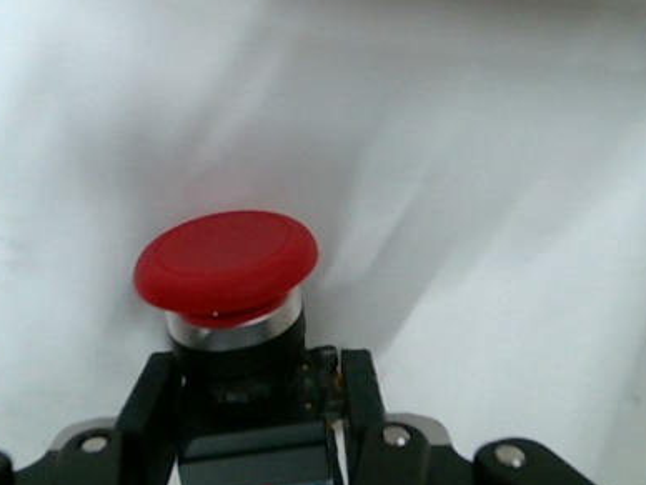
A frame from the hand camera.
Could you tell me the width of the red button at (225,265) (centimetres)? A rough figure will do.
4
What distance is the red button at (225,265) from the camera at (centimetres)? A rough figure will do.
13
